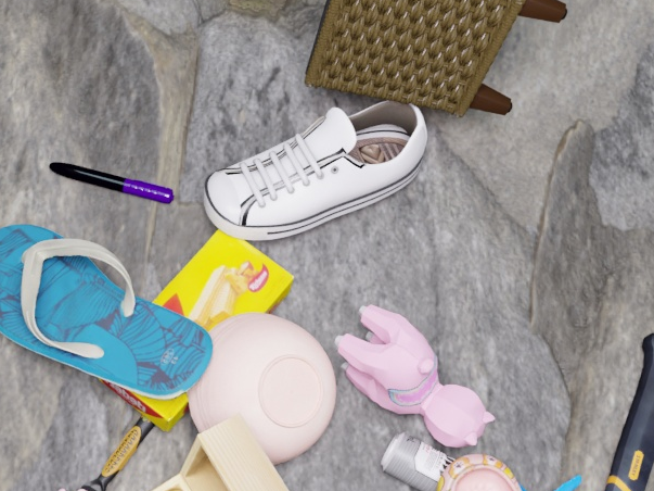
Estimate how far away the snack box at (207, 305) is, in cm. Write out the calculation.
Opposite edges: (259, 249), (127, 402)
Actual span parallel to the image plane ≈ 20.0 cm
Span in the image = sqrt((259 - 127)^2 + (402 - 249)^2) = 202 px
Focal length ≈ 1000 px
Distance = focal length * actual span / span in the image = 1000 * 20.0 / 202 = 99.0 cm
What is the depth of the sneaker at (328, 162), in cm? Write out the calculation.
Opposite edges: (208, 218), (425, 124)
Actual span parallel to the image plane ≈ 23.8 cm
Span in the image = sqrt((425 - 208)^2 + (218 - 124)^2) = 236 px
Distance = focal length * actual span / span in the image = 1000 * 23.8 / 236 = 100.8 cm
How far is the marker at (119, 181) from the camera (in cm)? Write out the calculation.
Opposite edges: (49, 166), (174, 198)
Actual span parallel to the image plane ≈ 13.5 cm
Span in the image = sqrt((174 - 49)^2 + (198 - 166)^2) = 129 px
Distance = focal length * actual span / span in the image = 1000 * 13.5 / 129 = 104.7 cm
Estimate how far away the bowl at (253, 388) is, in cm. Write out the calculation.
Opposite edges: (210, 362), (333, 414)
Actual span parallel to the image plane ≈ 12.6 cm
Span in the image = sqrt((333 - 210)^2 + (414 - 362)^2) = 134 px
Distance = focal length * actual span / span in the image = 1000 * 12.6 / 134 = 94.0 cm
